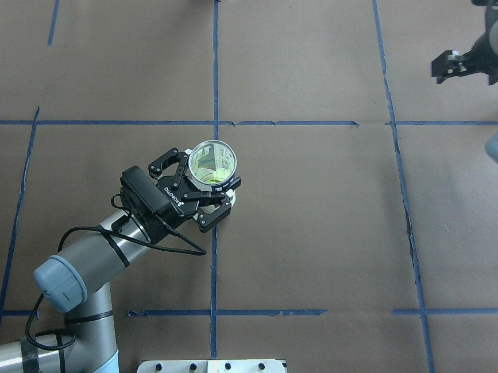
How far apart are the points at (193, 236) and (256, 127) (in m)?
0.277
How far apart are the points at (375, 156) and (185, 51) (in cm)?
50.5
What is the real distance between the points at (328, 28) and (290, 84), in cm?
18.6
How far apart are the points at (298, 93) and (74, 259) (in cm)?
61.6
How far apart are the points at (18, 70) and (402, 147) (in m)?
0.889
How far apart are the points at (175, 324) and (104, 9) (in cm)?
76.8
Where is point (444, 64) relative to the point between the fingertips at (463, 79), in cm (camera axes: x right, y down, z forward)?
-8.3, -0.6, -8.6
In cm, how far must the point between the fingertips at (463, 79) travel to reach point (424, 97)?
17.1
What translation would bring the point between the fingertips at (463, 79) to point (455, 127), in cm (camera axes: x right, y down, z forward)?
6.5, 7.6, 14.0
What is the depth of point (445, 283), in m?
0.779
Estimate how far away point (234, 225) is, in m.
0.819
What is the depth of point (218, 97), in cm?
92.4
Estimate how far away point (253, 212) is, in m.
0.826
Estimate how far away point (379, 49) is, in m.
0.973
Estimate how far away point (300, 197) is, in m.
0.838
